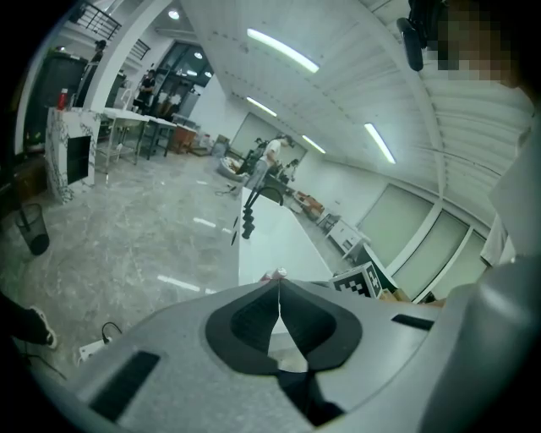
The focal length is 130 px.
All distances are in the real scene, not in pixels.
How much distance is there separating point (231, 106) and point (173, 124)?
3.321 m

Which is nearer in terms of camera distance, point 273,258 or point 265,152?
point 273,258

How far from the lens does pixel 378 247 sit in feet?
9.369

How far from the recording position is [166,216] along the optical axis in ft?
3.860

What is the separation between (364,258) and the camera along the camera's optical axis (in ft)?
7.921

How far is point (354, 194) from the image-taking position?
400.6 cm

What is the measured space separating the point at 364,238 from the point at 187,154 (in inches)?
221.97

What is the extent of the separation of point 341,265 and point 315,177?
13.825 ft

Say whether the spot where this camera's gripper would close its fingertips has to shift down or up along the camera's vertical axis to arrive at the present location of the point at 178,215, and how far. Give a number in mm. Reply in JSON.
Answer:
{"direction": "up", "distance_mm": 74}

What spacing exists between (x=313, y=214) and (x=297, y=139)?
3301 mm

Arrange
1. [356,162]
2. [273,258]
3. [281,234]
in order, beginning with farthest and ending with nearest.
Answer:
[356,162], [281,234], [273,258]

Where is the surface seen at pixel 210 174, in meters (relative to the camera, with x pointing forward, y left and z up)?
(2.884, 1.576, 1.050)

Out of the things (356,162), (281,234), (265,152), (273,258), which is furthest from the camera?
(356,162)

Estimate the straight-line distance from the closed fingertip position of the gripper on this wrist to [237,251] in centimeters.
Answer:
57.2

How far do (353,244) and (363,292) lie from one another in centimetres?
349.0

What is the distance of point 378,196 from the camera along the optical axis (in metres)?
3.304

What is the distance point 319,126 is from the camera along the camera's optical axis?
11.491ft

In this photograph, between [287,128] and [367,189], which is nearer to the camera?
[367,189]

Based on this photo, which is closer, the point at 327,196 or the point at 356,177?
the point at 356,177

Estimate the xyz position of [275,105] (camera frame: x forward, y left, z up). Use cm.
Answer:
(365.1, -7.7, 393.8)

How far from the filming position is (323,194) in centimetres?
507.5

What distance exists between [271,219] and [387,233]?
130.45 inches

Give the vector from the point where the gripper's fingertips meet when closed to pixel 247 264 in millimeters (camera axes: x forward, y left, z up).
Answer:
(453, 130, -166)

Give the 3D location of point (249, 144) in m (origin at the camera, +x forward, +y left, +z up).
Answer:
(4.918, 1.013, 3.079)

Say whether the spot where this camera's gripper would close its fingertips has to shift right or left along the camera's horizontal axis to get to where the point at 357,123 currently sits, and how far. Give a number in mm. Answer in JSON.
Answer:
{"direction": "right", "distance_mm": 1963}

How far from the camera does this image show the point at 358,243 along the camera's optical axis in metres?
2.934

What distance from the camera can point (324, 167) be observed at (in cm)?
549.0
